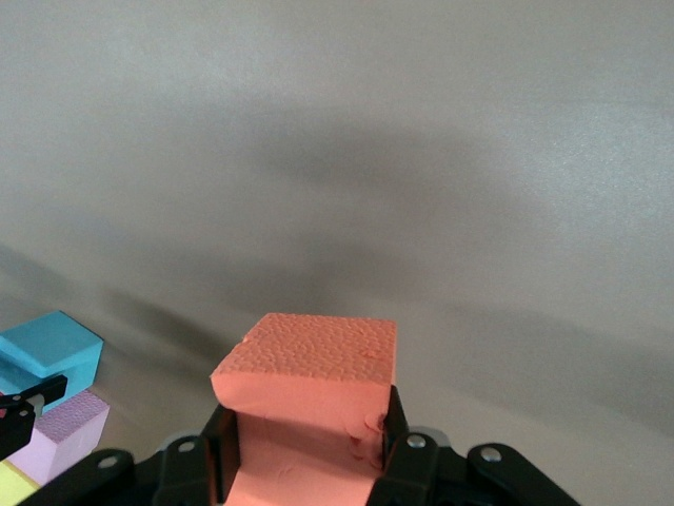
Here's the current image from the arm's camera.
Which is more close to camera, the spot at pixel x=457, y=313 or the spot at pixel x=27, y=232? Format: JSON
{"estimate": "spot at pixel x=457, y=313"}
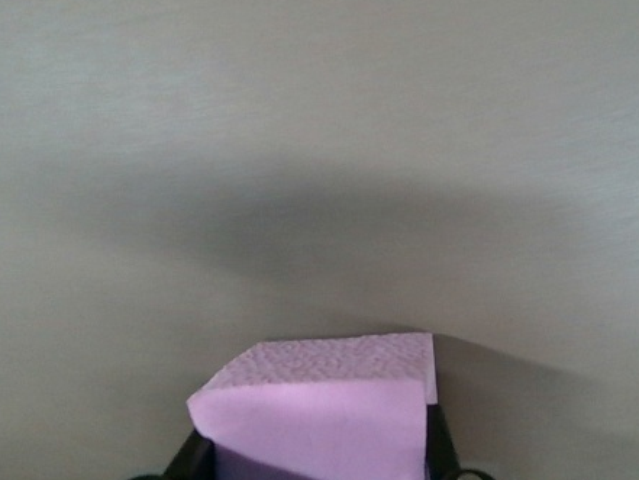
Which is more close to camera, the spot at pixel x=467, y=187 or the spot at pixel x=19, y=184? Format: JSON
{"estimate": "spot at pixel x=467, y=187"}
